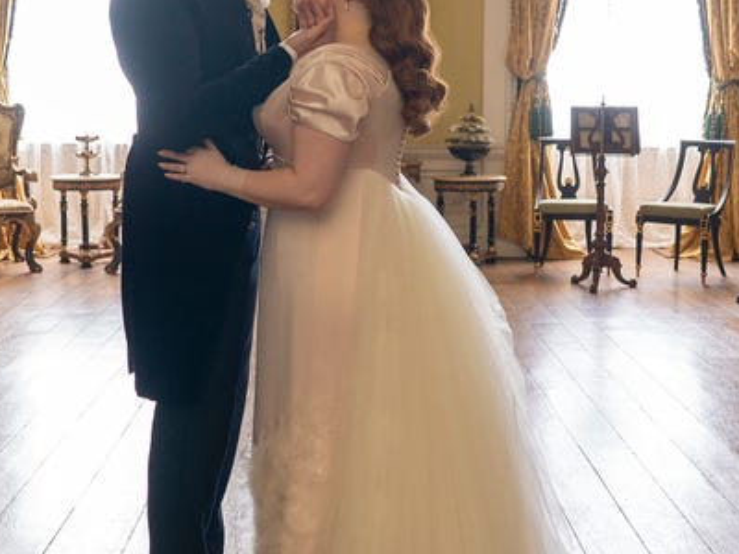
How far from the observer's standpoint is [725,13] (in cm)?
925

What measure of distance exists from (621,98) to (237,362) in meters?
7.12

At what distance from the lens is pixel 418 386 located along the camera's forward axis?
249 centimetres

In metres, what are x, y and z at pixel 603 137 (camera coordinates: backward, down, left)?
(-7.97, -0.83, -1.39)

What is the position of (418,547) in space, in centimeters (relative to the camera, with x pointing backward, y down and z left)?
(-243, 48, -9)

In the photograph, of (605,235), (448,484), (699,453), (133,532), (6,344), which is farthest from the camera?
(605,235)

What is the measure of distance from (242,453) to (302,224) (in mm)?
1995

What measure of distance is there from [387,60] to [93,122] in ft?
23.4

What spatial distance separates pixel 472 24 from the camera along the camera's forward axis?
365 inches

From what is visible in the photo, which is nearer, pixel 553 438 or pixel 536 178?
pixel 553 438

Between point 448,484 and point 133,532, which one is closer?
point 448,484

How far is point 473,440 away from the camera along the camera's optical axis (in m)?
2.49

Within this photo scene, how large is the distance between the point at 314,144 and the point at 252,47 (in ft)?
1.21

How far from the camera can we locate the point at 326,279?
8.40ft

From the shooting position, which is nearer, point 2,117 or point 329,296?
point 329,296

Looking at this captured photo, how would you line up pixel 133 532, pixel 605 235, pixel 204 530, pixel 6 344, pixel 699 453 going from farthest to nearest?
pixel 605 235, pixel 6 344, pixel 699 453, pixel 133 532, pixel 204 530

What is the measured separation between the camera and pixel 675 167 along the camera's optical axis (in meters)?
9.40

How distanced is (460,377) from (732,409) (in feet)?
8.92

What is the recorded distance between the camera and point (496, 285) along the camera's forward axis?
7.93m

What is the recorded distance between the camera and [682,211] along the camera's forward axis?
8.14m

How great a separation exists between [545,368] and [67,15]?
16.8ft

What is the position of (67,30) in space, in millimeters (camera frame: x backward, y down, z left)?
(-9308, -1723, 2108)

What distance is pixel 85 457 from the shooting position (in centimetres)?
426
